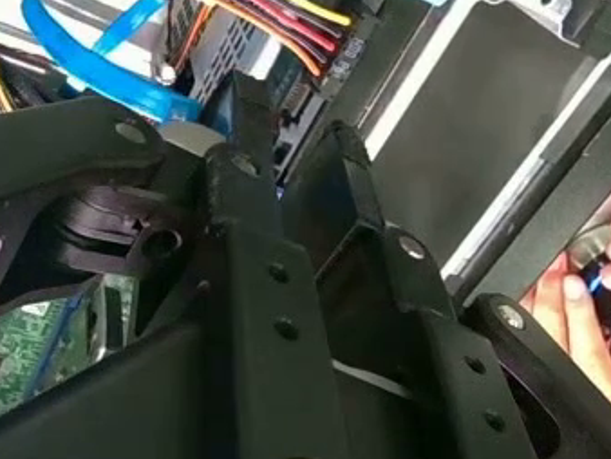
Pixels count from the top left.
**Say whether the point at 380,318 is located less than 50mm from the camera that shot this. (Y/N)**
N

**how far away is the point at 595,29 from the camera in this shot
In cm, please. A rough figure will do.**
The camera is 19cm from the point at 595,29.

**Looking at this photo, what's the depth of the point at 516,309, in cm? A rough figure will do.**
I'd say 13cm.

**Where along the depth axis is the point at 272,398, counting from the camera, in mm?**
Maybe 72mm.

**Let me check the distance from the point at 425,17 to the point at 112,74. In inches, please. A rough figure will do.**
Approximately 3in.

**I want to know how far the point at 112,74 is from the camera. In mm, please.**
About 149mm.

